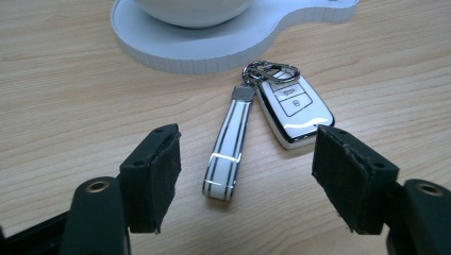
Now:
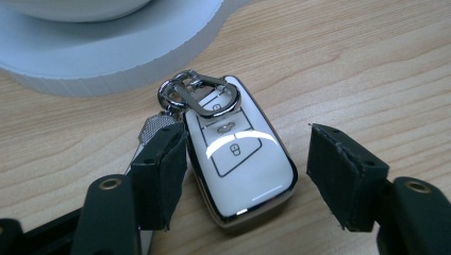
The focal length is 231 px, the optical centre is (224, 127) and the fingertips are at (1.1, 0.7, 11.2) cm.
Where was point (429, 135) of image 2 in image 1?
[420, 111]
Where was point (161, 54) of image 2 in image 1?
[242, 49]
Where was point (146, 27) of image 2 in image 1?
[227, 34]
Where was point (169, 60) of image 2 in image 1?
[246, 54]
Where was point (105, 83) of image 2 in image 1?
[205, 65]
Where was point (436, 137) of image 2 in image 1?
[425, 112]
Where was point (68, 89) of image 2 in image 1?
[179, 67]
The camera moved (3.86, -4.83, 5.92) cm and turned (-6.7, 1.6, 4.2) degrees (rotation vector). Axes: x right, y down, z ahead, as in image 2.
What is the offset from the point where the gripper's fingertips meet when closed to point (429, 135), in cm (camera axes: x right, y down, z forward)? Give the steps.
Same point in image 1: (420, 111)
Lens distortion: small
Without the rotation = (420, 111) rotated by (6.7, -1.6, -4.2) degrees = (410, 70)
Disparity in y = 70 - 135 = -65 px
Pixels from centre = 70 - 127 = -57 px
Depth = (focal length * move down - pixels from centre * move ahead) / disparity = (231 * (-4.83) - (-57) * 5.92) / (-65) = (-1115.73 - (-337.44)) / (-65) = -778.29 / (-65) = 12.0 cm
Right of the camera ~ 10.8 cm
Down from the camera ~ 0.4 cm
Offset = (right, down, depth) - fingertips = (10.8, 0.4, 12.0) - (1.1, 0.7, 11.2) = (9.7, -0.3, 0.8) cm
Between the fingers? no
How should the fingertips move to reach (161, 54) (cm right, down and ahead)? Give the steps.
Same point in image 1: (242, 49)
Lens distortion: small
Without the rotation = (242, 49) rotated by (6.7, -1.6, -4.2) degrees = (229, 17)
Disparity in x = 229 - 161 = 68 px
Pixels from centre = 229 - 224 = 5 px
Depth = (focal length * move right - pixels from centre * move ahead) / disparity = (231 * 3.86 - 5 * 5.92) / 68 = (891.66 - 29.6) / 68 = 862.06 / 68 = 12.7 cm
Right of the camera = (x - centre x) * depth / focal length = (161 - 224) * 12.7 / 231 = -3.5 cm
Down from the camera = (y - centre y) * depth / focal length = (54 - 127) * 12.7 / 231 = -4.0 cm
Offset = (right, down, depth) - fingertips = (-3.5, -4.0, 12.7) - (1.1, 0.7, 11.2) = (-4.6, -4.7, 1.5) cm
Between the fingers? no
